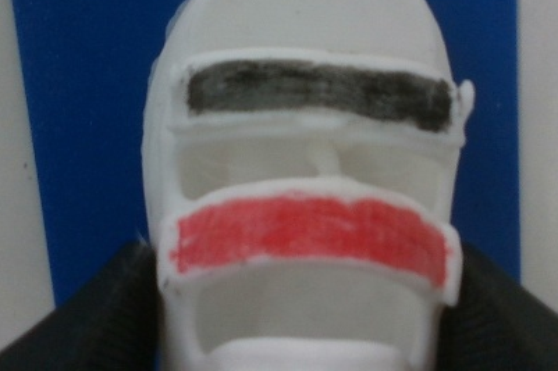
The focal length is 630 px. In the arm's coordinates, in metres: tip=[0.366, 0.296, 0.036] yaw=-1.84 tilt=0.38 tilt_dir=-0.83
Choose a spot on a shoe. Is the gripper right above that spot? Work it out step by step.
Shoe: at (308, 164)
Where the gripper would land: (288, 293)
Error right in the picture: about -0.005 m, ignoring height (the point only appears right of the landing spot because of the viewpoint)
Error up in the picture: about 0.028 m
Picture right, in the arm's axes = (cos(yaw), sin(yaw)) = (cos(-1.84), sin(-1.84)) = (-0.266, -0.964)
Picture up, in the arm's axes = (-sin(yaw), cos(yaw)) = (0.964, -0.266)
Move = error right * picture right + error up * picture up = -0.005 * (-0.266, -0.964) + 0.028 * (0.964, -0.266) = (0.028, -0.003) m
Target = tip + move = (0.366, 0.296) + (0.028, -0.003) = (0.394, 0.293) m
Length of the move = sqrt(0.028^2 + (-0.003)^2) = 0.028 m
Lined up (within 0.02 m)? 0.028 >= 0.02, so no
